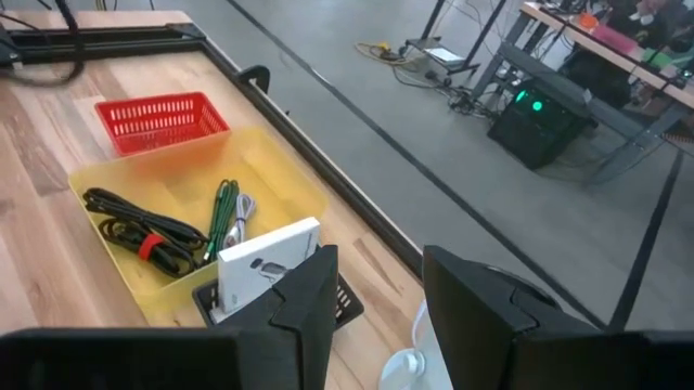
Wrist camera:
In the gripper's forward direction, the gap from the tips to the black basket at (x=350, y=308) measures 246 mm.
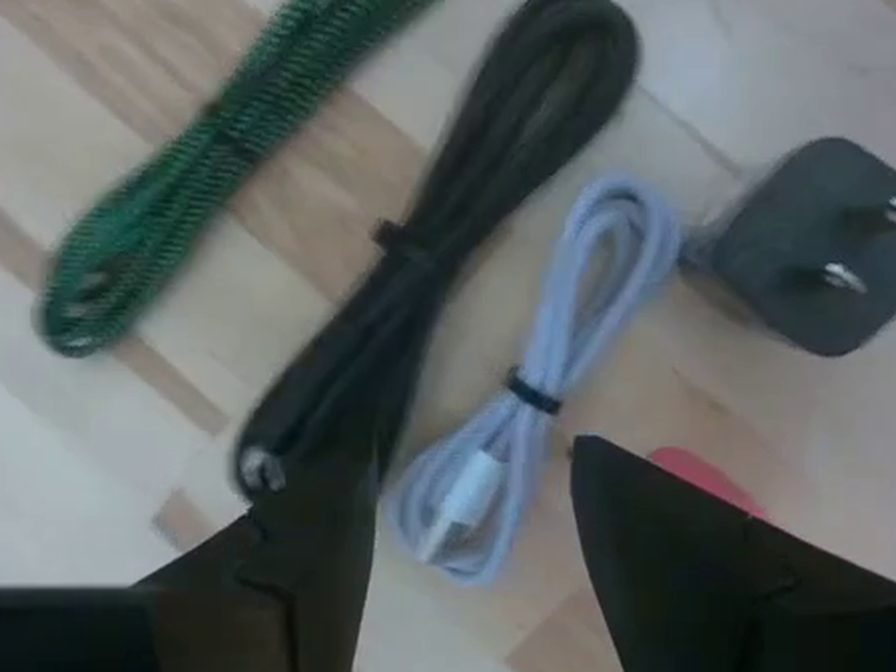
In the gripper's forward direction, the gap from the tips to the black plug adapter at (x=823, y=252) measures 17 mm.
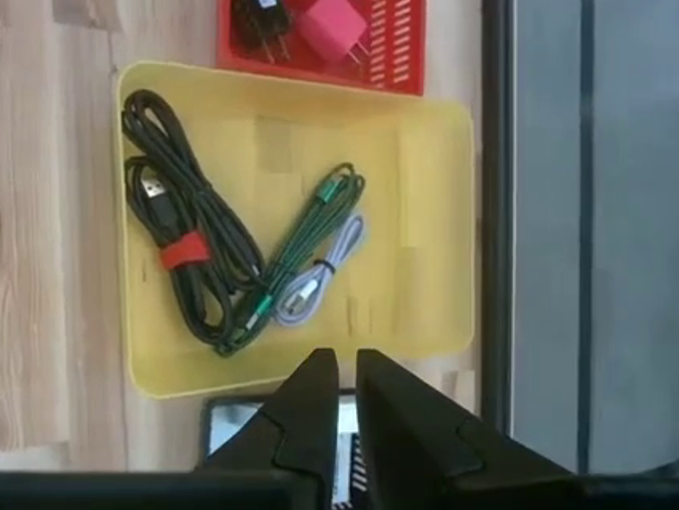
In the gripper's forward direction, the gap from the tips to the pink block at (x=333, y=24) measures 311 mm.
